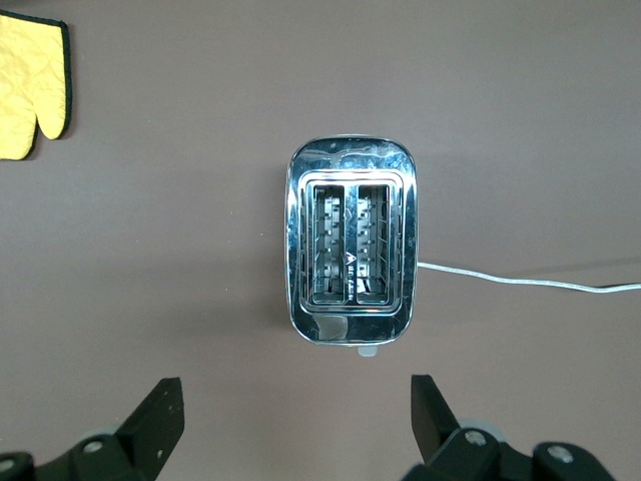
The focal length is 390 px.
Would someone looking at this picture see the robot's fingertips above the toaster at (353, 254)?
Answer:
no
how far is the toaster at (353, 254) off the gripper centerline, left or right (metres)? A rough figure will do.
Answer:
right: 0.05
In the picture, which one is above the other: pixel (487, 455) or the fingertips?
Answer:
the fingertips
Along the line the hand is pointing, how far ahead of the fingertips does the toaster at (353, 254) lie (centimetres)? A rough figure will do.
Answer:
29
